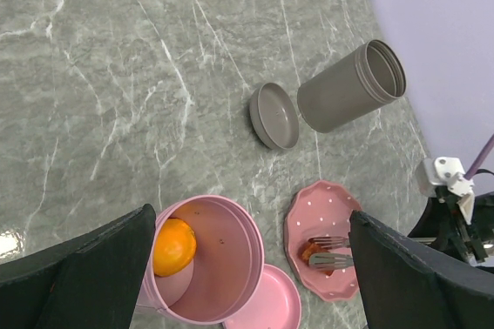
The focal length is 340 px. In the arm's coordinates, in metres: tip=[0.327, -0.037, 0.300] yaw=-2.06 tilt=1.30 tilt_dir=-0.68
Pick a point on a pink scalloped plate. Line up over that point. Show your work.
Pink scalloped plate: pixel (321, 211)
Where the gripper would land: (108, 267)
Offset right in the image ≈ 0.317 m
Offset up in the image ≈ 0.115 m
Image right, in the arm's axes = (cos(yaw), sin(yaw)) = (cos(-2.06), sin(-2.06)) = (-0.470, -0.883)
Image up, in the arm's axes = (-sin(yaw), cos(yaw)) = (0.883, -0.470)
Move = offset right · image right + offset up · image up = 0.317 · (-0.470, -0.883) + 0.115 · (0.883, -0.470) = (-0.047, -0.334) m
New position = tip + move = (0.327, -0.037) + (-0.047, -0.334) = (0.280, -0.371) m
Distance to move = √((-0.047)² + (-0.334)²) = 0.337 m
Already lined up (within 0.02 m)? 0.337 ≥ 0.02, so no
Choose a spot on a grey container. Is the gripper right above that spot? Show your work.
Grey container: pixel (365, 80)
Where the gripper would land: (108, 267)
Offset right in the image ≈ 0.288 m
Offset up in the image ≈ 0.283 m
Image right, in the arm's axes = (cos(yaw), sin(yaw)) = (cos(-2.06), sin(-2.06)) = (-0.470, -0.883)
Image up, in the arm's axes = (-sin(yaw), cos(yaw)) = (0.883, -0.470)
Move = offset right · image right + offset up · image up = 0.288 · (-0.470, -0.883) + 0.283 · (0.883, -0.470) = (0.115, -0.387) m
New position = tip + move = (0.327, -0.037) + (0.115, -0.387) = (0.442, -0.424) m
Distance to move = √(0.115² + (-0.387)²) = 0.404 m
Lined up (within 0.02 m)? 0.404 ≥ 0.02, so no
